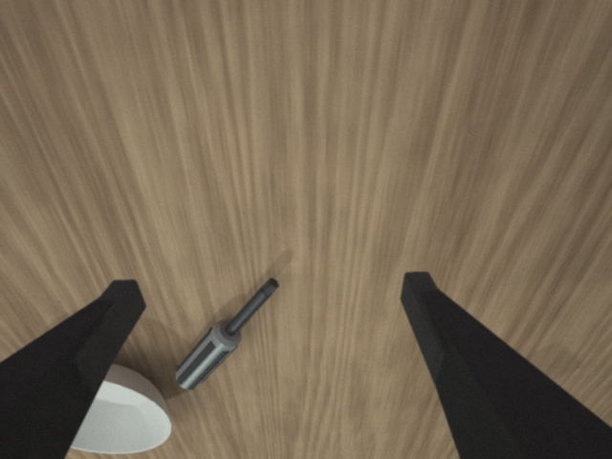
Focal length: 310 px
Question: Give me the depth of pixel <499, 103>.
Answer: It's about 16.8 cm away.

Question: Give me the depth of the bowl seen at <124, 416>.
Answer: It's about 32.3 cm away.

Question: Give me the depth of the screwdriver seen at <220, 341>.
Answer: It's about 23.7 cm away.

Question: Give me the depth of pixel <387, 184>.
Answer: It's about 19.4 cm away.

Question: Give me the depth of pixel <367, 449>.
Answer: It's about 39.1 cm away.

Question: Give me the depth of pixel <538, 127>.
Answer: It's about 17.6 cm away.

